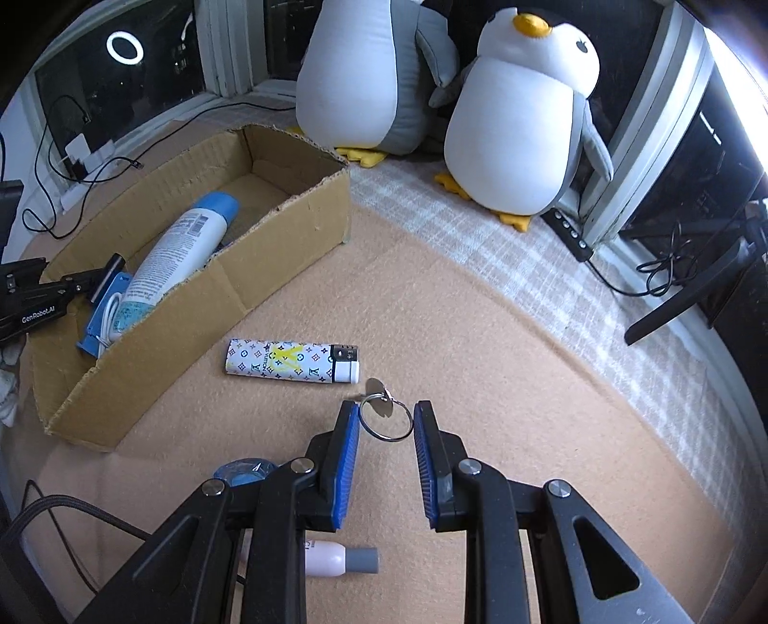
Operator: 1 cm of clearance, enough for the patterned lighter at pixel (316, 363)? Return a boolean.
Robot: false
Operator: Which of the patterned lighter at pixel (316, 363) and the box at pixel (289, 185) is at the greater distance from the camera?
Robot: the box
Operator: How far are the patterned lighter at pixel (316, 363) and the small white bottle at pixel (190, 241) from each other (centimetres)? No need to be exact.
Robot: ~12 cm
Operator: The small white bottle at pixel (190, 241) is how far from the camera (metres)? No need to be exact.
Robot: ~0.16 m
